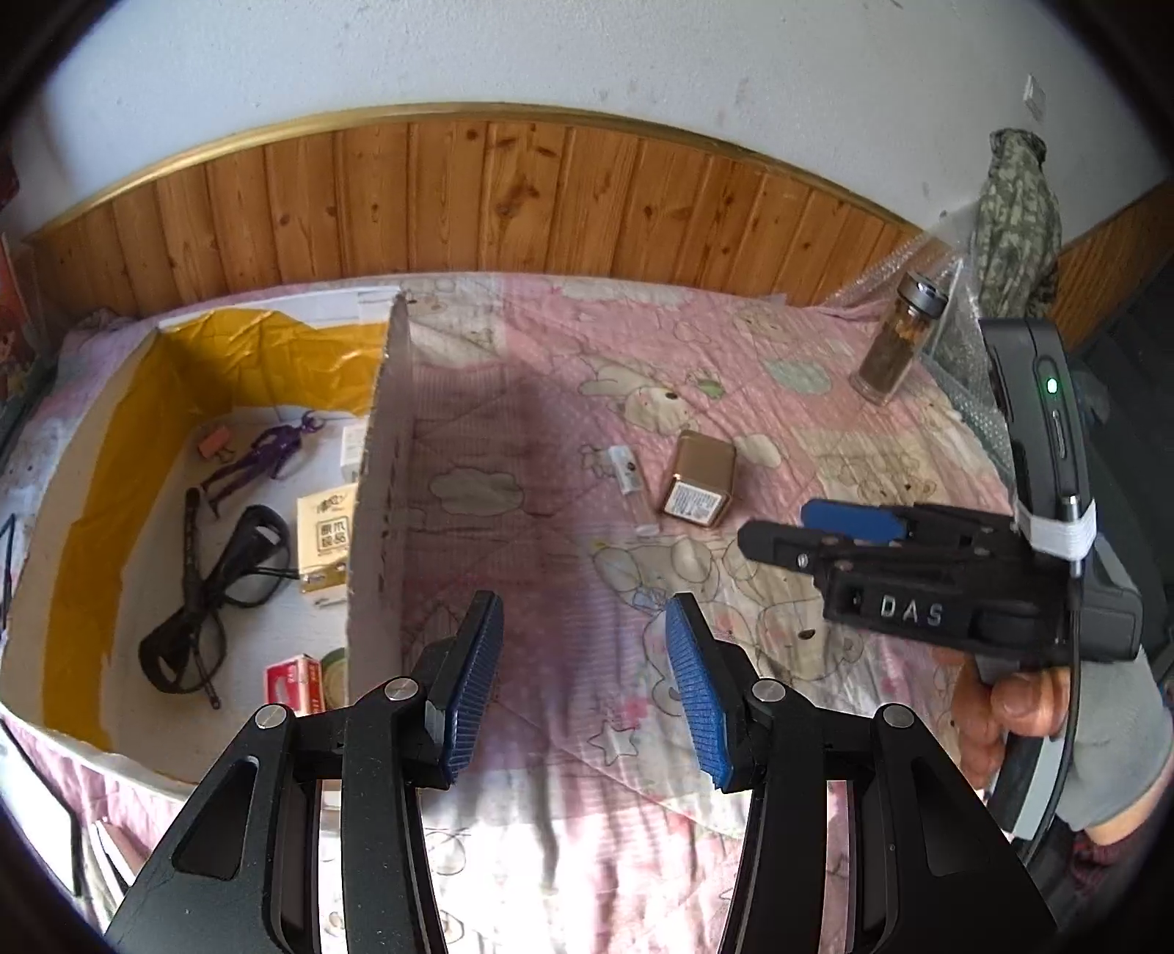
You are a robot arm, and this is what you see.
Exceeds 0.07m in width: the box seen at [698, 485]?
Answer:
no
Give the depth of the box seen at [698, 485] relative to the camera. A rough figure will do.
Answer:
0.30m, roughly.
